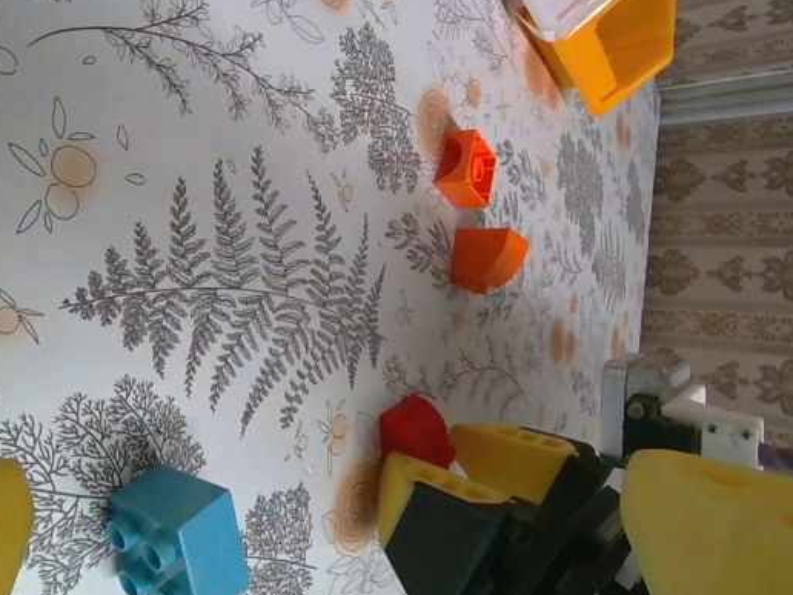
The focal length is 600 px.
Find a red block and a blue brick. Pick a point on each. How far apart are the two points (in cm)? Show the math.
Red block: at (412, 426), depth: about 28.3 cm
Blue brick: at (174, 534), depth: about 15.1 cm
Offset in the image plane: about 8.3 cm
Depth offset = 28.3 - 15.1 = 13.2 cm
Straight-line distance = sqrt(offset in the image plane^2 + depth offset^2) = sqrt(8.3^2 + 13.2^2) = 15.6 cm
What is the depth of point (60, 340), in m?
0.158
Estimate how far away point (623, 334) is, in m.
0.695
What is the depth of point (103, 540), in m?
0.169
